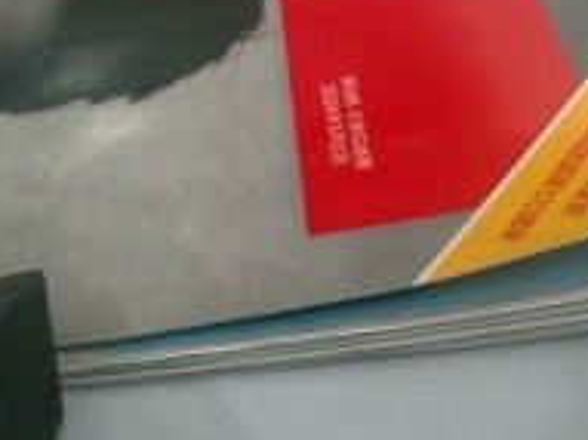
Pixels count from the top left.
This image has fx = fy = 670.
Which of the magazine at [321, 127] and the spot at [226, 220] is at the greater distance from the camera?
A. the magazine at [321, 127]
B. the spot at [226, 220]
A. the magazine at [321, 127]
